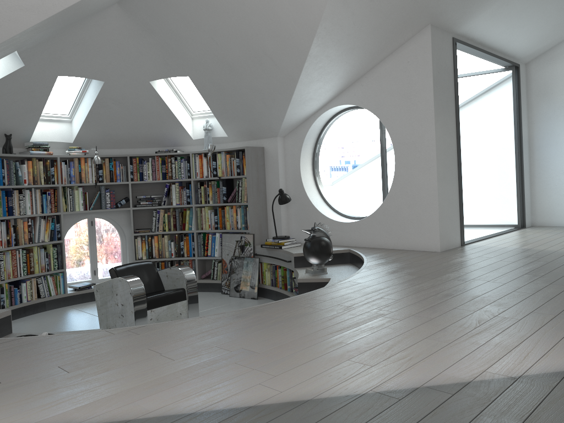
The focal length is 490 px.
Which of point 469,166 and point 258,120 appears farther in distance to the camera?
point 469,166

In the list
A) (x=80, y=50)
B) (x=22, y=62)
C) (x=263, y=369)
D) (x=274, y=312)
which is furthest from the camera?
(x=80, y=50)

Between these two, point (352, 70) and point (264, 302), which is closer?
point (352, 70)

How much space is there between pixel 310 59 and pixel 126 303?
3093mm

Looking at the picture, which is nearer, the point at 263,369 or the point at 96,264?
the point at 263,369

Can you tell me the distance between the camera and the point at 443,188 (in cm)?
537

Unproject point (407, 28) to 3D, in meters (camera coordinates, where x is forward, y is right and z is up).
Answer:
(5.16, 1.33, 1.78)

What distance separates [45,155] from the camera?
6490 millimetres

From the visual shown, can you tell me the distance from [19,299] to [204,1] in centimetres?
430

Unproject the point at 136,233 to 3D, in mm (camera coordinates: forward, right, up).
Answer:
(7135, -2129, -532)

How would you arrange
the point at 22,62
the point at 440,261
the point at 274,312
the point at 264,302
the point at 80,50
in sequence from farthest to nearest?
the point at 264,302
the point at 80,50
the point at 22,62
the point at 440,261
the point at 274,312

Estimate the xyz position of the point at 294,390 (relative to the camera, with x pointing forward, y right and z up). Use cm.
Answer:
(192, 5, -76)

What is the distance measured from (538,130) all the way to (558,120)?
11.4 inches

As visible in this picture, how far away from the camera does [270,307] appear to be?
3.23 meters

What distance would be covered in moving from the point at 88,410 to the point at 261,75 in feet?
14.3

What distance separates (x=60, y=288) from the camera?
6630 mm

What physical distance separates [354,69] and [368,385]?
4.33m

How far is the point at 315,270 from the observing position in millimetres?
5199

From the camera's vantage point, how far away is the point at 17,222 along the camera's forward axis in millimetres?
6164

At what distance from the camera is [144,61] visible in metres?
6.01

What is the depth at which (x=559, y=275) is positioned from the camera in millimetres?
3784

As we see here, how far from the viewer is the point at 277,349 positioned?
240 cm

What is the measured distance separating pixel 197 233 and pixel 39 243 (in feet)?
6.82
